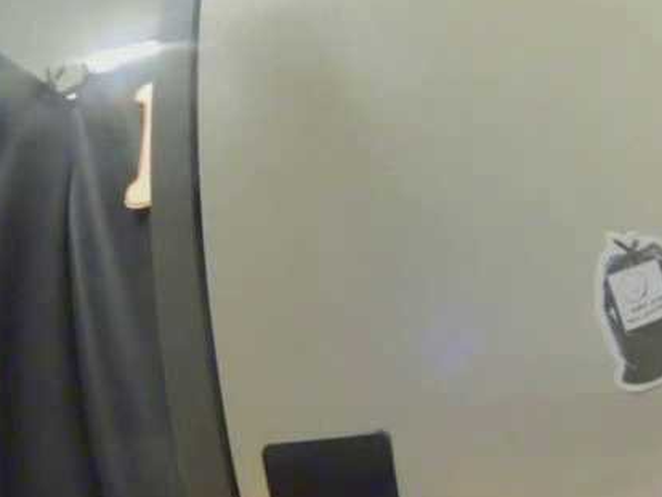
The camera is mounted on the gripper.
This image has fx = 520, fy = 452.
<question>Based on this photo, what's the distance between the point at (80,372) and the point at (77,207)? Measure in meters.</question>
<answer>0.324 metres</answer>
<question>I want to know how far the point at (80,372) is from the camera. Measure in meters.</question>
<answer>0.740 metres</answer>
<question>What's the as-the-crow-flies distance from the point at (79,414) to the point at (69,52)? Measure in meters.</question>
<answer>0.897 metres</answer>
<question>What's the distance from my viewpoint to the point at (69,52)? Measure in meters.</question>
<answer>1.026 metres</answer>
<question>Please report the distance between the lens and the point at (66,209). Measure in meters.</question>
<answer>0.860 metres</answer>
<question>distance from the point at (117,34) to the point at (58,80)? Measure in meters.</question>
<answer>0.173 metres</answer>
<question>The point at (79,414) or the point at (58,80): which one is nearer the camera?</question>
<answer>the point at (79,414)</answer>
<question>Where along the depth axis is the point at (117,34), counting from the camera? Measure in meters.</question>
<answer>1.016 metres</answer>
